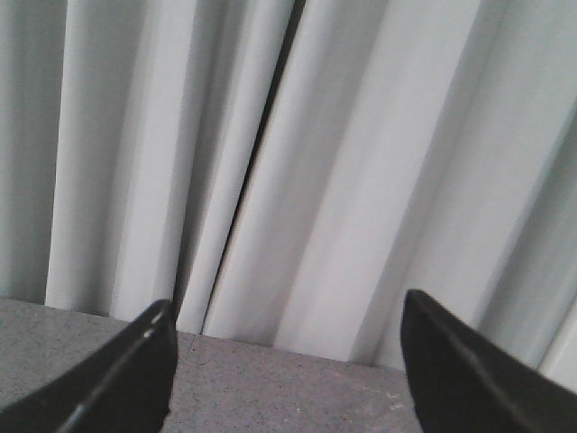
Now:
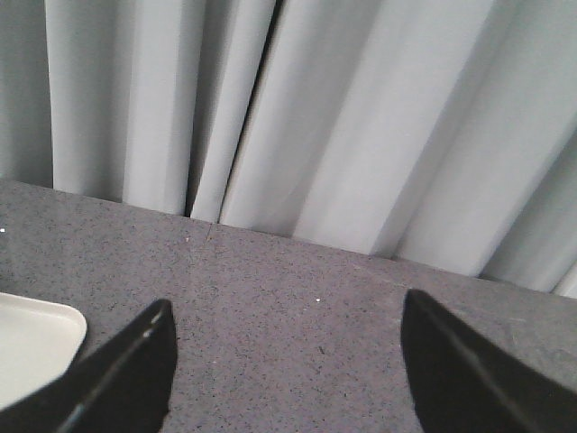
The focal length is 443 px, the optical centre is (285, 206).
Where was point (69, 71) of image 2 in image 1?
[73, 199]
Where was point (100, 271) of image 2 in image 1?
hidden
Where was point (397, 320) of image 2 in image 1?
[376, 428]
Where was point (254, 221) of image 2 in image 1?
[236, 331]
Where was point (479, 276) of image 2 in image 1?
hidden
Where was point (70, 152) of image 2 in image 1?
[65, 269]
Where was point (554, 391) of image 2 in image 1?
on the gripper
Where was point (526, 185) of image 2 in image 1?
[483, 290]
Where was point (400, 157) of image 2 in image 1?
[368, 267]
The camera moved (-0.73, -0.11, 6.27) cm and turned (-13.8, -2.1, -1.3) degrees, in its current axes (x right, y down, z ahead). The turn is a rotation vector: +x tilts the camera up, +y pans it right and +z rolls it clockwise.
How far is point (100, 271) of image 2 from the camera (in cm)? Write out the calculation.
Match in image 1: hidden, so can't triangulate
Depth ≈ 53.2 cm
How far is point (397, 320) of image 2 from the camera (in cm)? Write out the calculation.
Match in image 1: (376, 428)
Lens distortion: small
Without the rotation = (376, 428) rotated by (13.8, 2.1, 1.3) degrees = (381, 310)
Shift in x = 381 - 397 = -16 px
Pixels from centre = 381 - 285 = 96 px
Depth = (focal length * move right - pixels from centre * move ahead) / shift = (443 * (-0.73) - 96 * 6.27) / (-16) = (-323.39 - 601.92) / (-16) = -925.31 / (-16) = 57.8 cm
